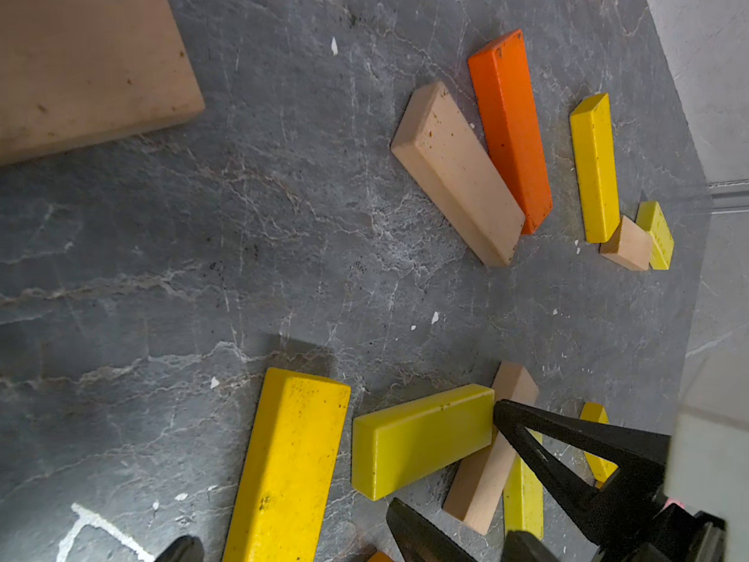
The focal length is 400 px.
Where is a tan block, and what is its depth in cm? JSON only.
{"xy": [437, 149], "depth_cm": 16.2}
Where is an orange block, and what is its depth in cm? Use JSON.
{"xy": [501, 79], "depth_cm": 18.6}
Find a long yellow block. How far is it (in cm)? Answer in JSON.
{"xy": [593, 112], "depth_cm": 25.6}
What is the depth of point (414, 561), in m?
0.159
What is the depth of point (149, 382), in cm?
11.5
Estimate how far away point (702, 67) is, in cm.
42.5
